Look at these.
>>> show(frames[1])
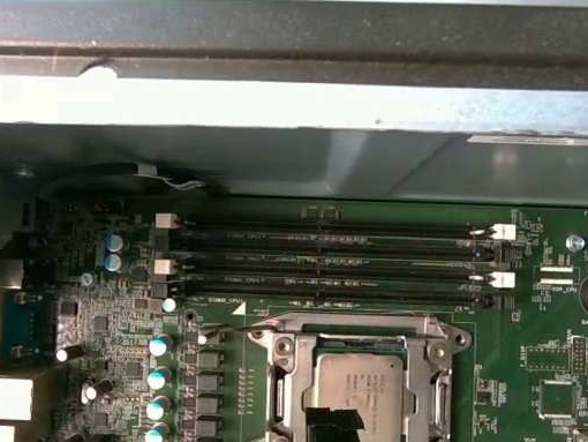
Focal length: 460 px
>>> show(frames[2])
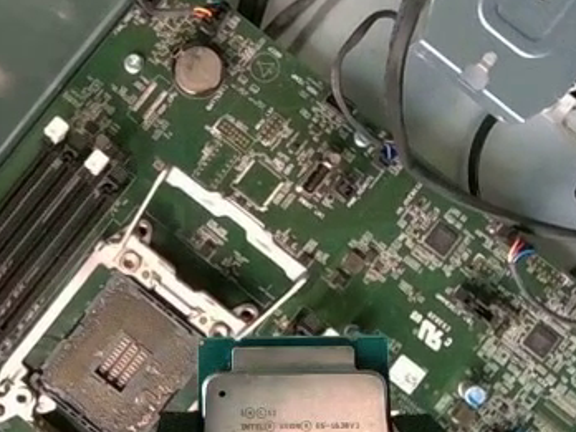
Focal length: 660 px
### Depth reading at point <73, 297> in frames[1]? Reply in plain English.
Point <73, 297> in frames[1] sits about 0.215 m away.

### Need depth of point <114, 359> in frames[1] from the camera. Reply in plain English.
Around 0.212 m.

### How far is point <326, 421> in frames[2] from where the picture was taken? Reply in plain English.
0.152 m from the camera.

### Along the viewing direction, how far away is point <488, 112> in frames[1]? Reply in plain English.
It's 0.066 m away.

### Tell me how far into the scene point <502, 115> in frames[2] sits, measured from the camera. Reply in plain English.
It's about 0.199 m away.

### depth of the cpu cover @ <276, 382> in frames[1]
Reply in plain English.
The depth is 0.205 m.

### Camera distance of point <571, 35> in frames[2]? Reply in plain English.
About 0.195 m from the camera.

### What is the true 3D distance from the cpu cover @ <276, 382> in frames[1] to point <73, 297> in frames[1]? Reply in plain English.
0.104 m or so.

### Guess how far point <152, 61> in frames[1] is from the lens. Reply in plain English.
The depth is 0.068 m.

